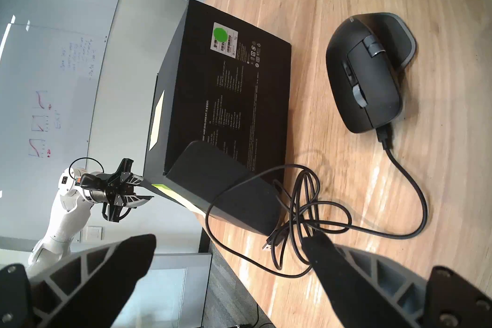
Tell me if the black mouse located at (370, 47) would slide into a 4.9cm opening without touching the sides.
nope
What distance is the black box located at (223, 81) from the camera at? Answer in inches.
10.3in
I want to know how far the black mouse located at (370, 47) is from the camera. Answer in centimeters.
15.5cm
